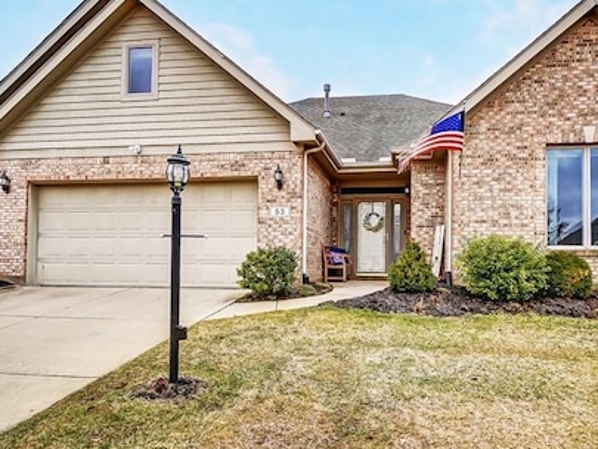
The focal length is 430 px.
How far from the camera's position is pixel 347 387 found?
3.61 metres

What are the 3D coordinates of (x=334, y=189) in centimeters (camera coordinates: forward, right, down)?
(1253, 108, -97)

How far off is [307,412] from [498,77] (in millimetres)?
7424

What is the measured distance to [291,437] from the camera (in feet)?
9.01

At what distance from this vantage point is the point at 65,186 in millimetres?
10718

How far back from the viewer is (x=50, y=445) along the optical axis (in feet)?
9.37

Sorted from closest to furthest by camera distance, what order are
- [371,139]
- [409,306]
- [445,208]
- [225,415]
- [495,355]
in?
[225,415] < [495,355] < [409,306] < [445,208] < [371,139]

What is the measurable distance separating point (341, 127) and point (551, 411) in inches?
485

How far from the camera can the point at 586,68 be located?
7842mm

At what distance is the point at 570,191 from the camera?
7.84m

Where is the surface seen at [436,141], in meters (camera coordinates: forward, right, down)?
(8.07, 2.63, -1.57)

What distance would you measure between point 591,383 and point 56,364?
514cm

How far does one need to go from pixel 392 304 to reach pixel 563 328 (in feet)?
8.27

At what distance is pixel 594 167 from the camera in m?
7.77

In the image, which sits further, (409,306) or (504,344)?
(409,306)

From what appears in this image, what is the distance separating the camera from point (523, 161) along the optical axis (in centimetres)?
800

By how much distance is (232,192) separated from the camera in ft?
32.2

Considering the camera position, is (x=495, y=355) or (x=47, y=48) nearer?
(x=495, y=355)

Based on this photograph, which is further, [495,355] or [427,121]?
[427,121]

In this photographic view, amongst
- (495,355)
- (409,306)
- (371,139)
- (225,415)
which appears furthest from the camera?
(371,139)

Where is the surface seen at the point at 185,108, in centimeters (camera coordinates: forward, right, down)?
(988, -233, -242)

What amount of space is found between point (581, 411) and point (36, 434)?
3.86 meters

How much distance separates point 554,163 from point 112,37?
970 cm
